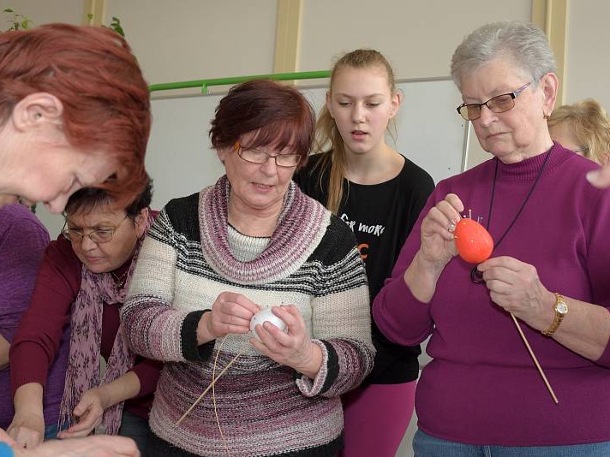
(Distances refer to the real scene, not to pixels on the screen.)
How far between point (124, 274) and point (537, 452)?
126cm

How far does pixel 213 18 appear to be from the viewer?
4450 mm

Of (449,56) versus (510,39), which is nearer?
(510,39)

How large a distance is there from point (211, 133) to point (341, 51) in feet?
7.60

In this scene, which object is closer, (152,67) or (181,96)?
(181,96)

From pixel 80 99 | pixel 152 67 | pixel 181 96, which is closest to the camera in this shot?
pixel 80 99

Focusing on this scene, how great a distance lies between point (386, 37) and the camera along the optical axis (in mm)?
3790

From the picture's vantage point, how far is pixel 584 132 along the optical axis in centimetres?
210

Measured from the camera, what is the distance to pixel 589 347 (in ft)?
4.26

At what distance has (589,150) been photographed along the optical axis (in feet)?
6.81

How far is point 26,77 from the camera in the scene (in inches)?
39.6

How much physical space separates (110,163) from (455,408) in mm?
851

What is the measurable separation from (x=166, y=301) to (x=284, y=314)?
0.37 metres

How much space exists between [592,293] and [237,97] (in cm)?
92

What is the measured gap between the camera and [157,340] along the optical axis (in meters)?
1.55

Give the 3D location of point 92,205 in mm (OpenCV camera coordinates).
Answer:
(-601, -64, 1942)

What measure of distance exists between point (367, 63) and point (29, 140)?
55.5 inches

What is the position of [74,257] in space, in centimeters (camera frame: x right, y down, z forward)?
(-69, 9, 206)

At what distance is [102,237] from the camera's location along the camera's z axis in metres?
1.94

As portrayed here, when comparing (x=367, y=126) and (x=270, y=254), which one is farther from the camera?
(x=367, y=126)

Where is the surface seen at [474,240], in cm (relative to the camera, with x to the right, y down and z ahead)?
(34, 3, 139)

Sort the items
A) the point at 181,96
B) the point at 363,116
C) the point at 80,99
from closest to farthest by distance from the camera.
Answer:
the point at 80,99, the point at 363,116, the point at 181,96

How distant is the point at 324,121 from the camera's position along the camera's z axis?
7.96 ft
